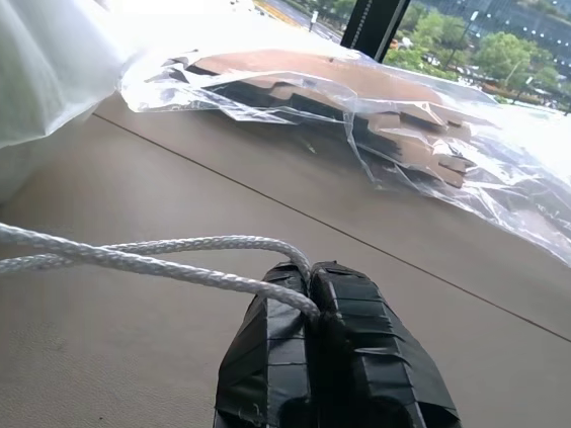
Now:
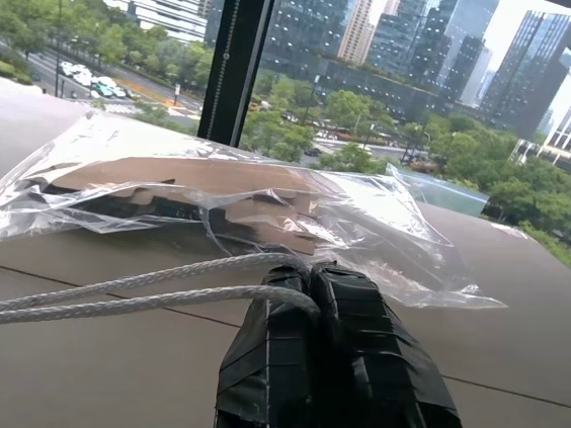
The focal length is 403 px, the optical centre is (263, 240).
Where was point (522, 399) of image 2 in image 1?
out of view
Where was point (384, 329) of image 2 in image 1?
on the gripper
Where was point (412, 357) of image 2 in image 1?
on the gripper
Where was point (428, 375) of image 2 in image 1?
on the gripper
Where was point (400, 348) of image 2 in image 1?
on the gripper
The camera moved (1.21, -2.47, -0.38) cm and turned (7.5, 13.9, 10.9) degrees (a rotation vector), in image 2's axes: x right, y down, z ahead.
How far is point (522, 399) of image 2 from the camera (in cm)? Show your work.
In image 1: out of view, so can't triangulate
Estimated depth ≈ 23.9 cm
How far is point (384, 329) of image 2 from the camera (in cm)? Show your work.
In image 1: it moves with the camera, so can't triangulate
Estimated depth ≈ 6.7 cm
